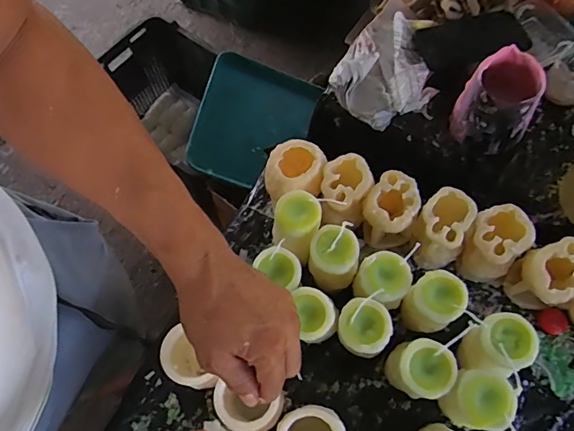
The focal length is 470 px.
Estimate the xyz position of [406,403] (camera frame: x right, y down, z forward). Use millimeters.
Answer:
(135, 212, 525)

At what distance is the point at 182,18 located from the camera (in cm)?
191.8

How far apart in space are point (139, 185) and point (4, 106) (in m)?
0.114

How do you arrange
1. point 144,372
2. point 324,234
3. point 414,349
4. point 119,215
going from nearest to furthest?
point 119,215 → point 414,349 → point 324,234 → point 144,372

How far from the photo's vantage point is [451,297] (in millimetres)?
459

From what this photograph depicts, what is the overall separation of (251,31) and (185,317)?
1.629 m

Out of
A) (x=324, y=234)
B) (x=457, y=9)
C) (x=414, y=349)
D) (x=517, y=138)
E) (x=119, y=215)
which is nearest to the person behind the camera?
(x=119, y=215)

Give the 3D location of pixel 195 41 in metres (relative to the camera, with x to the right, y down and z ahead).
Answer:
(-0.279, -0.530, 1.419)

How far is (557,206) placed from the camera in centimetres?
62.0

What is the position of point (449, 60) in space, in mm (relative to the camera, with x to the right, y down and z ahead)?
(238, -227, 680)

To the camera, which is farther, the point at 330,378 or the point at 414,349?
the point at 330,378

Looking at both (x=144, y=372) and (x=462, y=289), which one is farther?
(x=144, y=372)

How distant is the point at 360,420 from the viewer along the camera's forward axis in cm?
52.1

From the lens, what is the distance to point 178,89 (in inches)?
63.97

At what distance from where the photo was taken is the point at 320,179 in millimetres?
555

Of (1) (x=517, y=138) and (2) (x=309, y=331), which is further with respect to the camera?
(1) (x=517, y=138)

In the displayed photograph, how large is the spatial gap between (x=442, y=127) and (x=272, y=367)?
0.458m

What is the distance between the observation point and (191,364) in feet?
1.589

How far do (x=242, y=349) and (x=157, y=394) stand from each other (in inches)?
9.33

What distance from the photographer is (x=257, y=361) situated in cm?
35.6

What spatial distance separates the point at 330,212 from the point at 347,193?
31 millimetres

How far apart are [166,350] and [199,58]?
1198 millimetres

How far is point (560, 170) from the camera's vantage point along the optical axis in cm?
63.9
